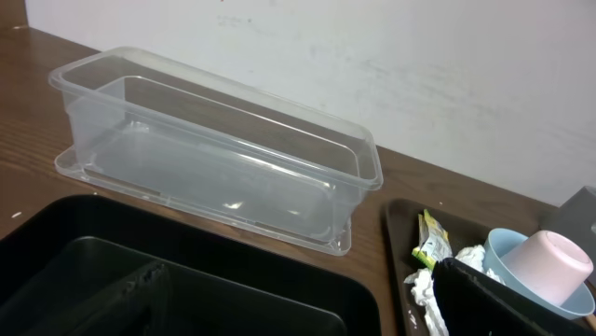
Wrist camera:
The horizontal and vertical correction to target the small light blue bowl near (575, 308) is 0.295 m right and 0.203 m down.
Looking down the gripper's axis, the fingertips are behind the small light blue bowl near (575, 308) by 0.153 m.
